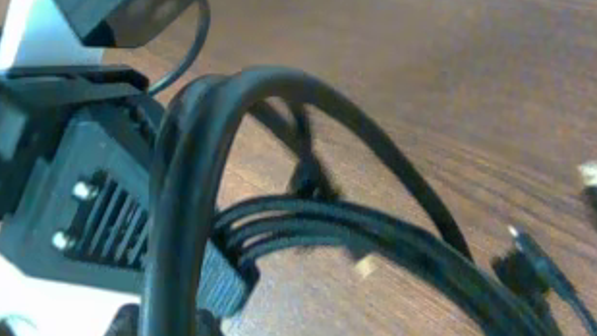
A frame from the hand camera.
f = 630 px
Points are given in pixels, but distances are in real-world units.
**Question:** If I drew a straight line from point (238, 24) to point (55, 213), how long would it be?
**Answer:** 19.1 in

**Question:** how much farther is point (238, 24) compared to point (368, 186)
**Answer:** 6.5 in

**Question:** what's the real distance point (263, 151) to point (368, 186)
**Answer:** 4.1 in

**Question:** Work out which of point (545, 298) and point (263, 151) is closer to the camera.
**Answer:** point (545, 298)

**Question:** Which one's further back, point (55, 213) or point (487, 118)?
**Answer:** point (487, 118)

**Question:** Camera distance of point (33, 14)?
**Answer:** 7.6 in

